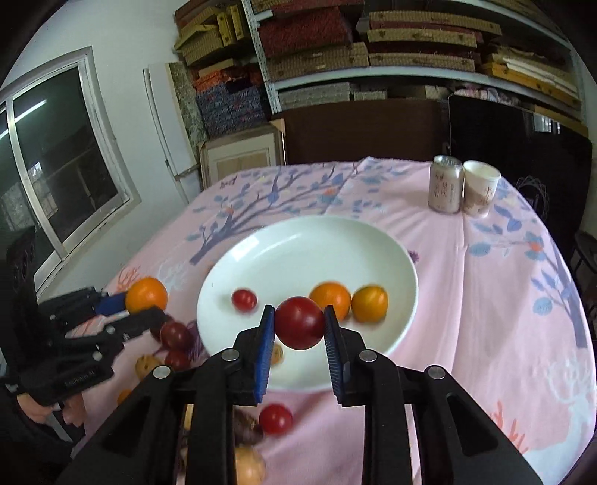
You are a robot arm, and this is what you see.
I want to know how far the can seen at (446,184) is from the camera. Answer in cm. 31.4 cm.
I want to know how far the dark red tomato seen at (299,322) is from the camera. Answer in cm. 11.1 cm.
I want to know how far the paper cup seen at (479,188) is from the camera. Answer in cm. 28.1 cm.
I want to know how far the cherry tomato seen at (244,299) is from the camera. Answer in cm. 25.6 cm.
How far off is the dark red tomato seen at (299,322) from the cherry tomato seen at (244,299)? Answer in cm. 16.0 cm.
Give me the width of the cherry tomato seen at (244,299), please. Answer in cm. 3.1 cm.
